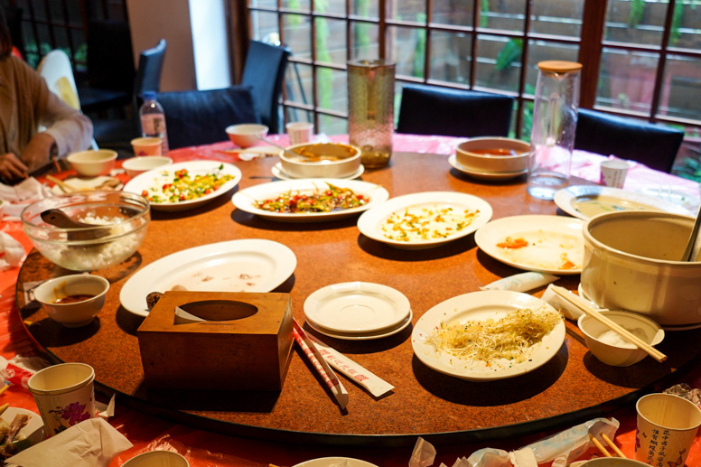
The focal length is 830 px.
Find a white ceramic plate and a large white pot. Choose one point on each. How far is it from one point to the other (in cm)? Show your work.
White ceramic plate: at (211, 271), depth ≈ 130.4 cm
Large white pot: at (658, 267), depth ≈ 104.0 cm
Offset across the image ≈ 61.3 cm
Depth offset = 130.4 - 104.0 = 26.4 cm
Total distance = √(offset across the image² + depth offset²) = √(61.3² + 26.4²) = 66.7 cm
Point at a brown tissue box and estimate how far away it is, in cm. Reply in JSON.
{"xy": [219, 341], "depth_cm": 98.5}
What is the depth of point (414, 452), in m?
0.927
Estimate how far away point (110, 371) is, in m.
1.061
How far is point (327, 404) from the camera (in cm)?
100.2
